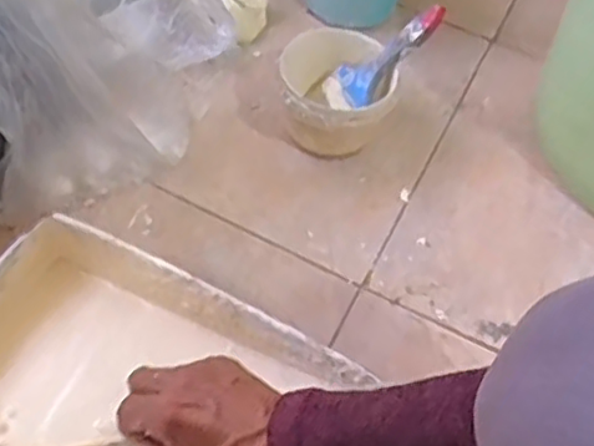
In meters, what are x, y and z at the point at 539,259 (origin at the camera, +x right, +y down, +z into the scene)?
(0.232, 0.035, 0.726)

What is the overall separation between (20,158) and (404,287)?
1.173ft

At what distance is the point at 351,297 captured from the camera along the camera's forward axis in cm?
68.9

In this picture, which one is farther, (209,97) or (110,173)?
(209,97)

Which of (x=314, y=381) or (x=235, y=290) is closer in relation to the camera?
(x=314, y=381)

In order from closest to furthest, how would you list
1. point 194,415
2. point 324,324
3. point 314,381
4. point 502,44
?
point 194,415, point 314,381, point 324,324, point 502,44

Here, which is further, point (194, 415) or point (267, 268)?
point (267, 268)

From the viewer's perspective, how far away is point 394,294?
0.693 metres

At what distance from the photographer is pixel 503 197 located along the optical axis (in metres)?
0.767

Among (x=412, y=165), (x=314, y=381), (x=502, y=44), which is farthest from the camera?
(x=502, y=44)

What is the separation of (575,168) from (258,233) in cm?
32.4

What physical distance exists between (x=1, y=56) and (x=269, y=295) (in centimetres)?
30.3

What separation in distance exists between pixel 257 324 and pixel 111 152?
0.789 ft

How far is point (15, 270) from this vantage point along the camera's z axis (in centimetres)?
59.1

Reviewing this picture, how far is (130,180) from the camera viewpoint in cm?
73.4

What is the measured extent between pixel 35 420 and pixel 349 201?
1.142ft

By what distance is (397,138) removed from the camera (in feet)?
2.622

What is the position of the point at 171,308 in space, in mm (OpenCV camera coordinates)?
(-103, 69, 621)

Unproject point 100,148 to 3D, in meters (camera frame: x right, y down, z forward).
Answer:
(-0.186, -0.070, 0.707)

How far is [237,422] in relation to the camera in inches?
18.53

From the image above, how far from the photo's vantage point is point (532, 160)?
79.9cm

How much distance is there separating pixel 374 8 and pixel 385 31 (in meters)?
0.042

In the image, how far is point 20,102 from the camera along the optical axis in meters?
0.584
